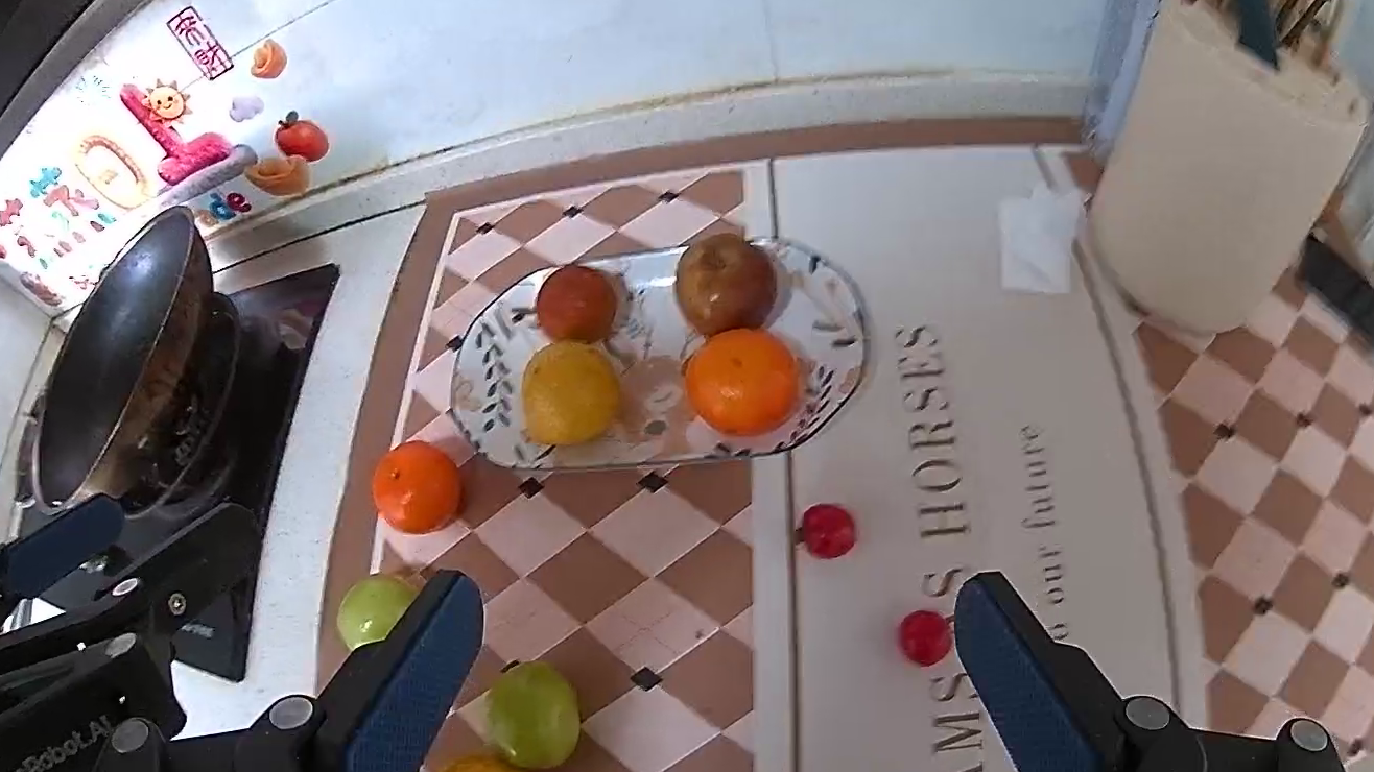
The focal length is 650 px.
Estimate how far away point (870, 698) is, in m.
0.311
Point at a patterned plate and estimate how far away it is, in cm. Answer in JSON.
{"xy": [822, 320], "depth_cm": 40.4}
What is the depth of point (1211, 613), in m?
0.284
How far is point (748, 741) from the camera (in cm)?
31.2
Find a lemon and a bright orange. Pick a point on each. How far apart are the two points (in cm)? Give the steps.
Lemon: at (572, 395), depth ~ 36.0 cm
Bright orange: at (740, 377), depth ~ 34.8 cm
Gap across the image ~ 9.5 cm
Depth gap = 36.0 - 34.8 = 1.2 cm
Distance = sqrt(gap across the image**2 + depth gap**2) = sqrt(9.5**2 + 1.2**2) = 9.6 cm
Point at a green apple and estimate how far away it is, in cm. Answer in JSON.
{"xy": [531, 702], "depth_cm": 29.9}
